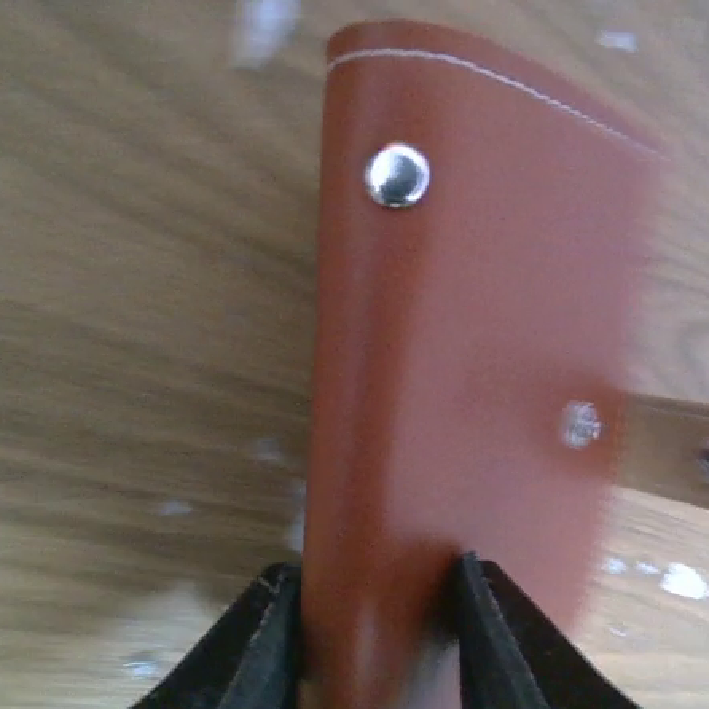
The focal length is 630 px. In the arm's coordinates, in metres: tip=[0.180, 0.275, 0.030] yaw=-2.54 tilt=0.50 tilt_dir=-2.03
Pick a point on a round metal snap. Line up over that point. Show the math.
Round metal snap: pixel (397, 176)
Spot straight below the gripper: (383, 599)
Error right in the image ~ 0.002 m
Error up in the image ~ 0.062 m
Image right, in the arm's axes = (cos(yaw), sin(yaw)) = (cos(-2.54), sin(-2.54)) = (-0.824, -0.566)
Image up, in the arm's axes = (-sin(yaw), cos(yaw)) = (0.566, -0.824)
Move = error right * image right + error up * image up = 0.002 * (-0.824, -0.566) + 0.062 * (0.566, -0.824) = (0.033, -0.052) m
New position = tip + move = (0.180, 0.275) + (0.033, -0.052) = (0.213, 0.223) m
Length of the move = sqrt(0.033**2 + (-0.052)**2) = 0.062 m
Lined up before the move (within 0.02 m)? 0.062 >= 0.02, so no
